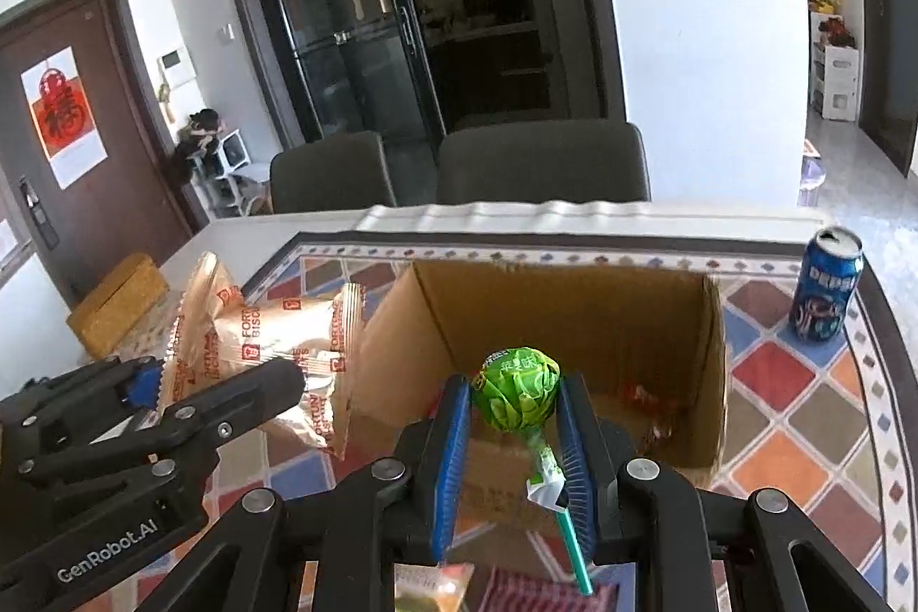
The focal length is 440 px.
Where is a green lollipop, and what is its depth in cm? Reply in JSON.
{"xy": [516, 383], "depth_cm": 11.0}
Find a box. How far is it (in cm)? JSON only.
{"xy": [619, 326], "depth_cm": 31.5}
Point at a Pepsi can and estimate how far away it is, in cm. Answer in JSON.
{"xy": [827, 278], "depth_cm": 31.9}
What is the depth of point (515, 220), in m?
0.67
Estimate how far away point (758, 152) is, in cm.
120.2
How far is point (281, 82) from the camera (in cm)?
167.4
